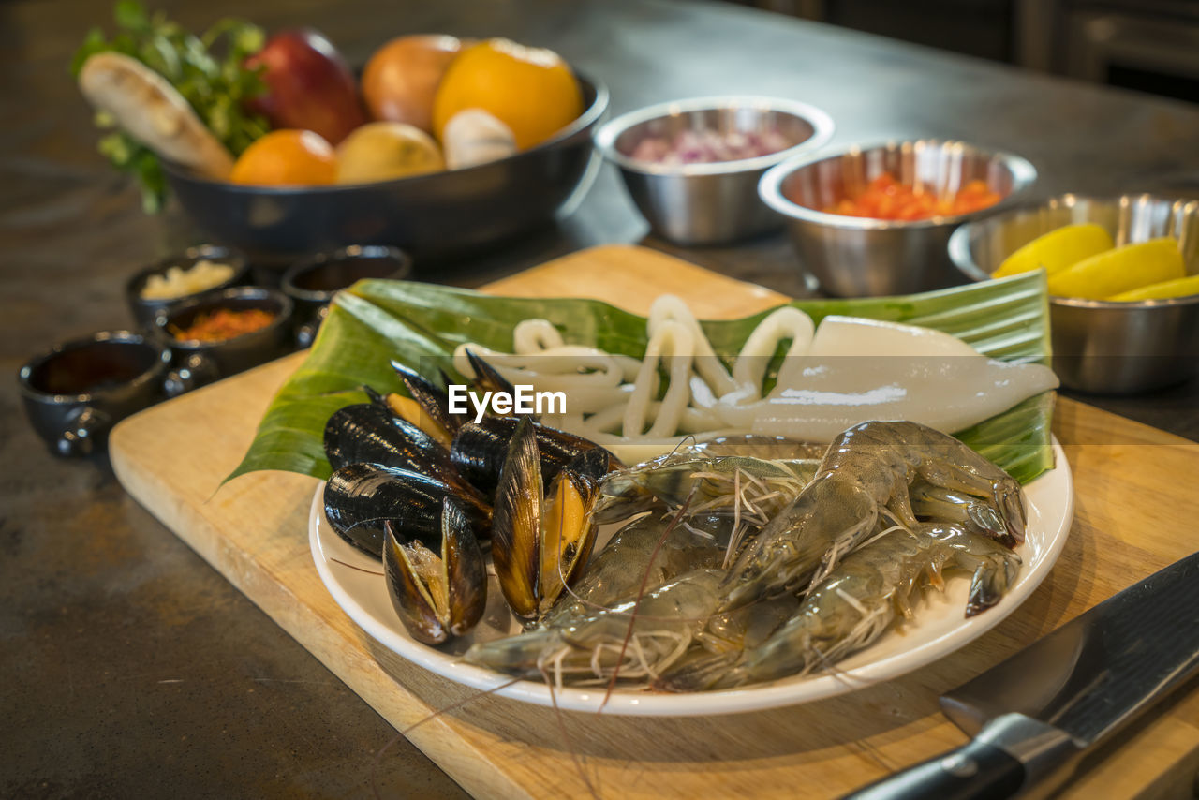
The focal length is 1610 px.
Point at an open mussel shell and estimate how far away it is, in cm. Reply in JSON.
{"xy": [542, 525], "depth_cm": 54.6}
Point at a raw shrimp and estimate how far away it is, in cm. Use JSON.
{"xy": [862, 602], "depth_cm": 51.1}
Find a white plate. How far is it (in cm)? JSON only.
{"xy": [854, 673], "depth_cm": 49.5}
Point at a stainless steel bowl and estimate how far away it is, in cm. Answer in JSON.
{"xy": [882, 240], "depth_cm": 76.8}
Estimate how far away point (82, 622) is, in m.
0.644
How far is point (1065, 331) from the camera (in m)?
0.679
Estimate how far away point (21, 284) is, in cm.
100.0
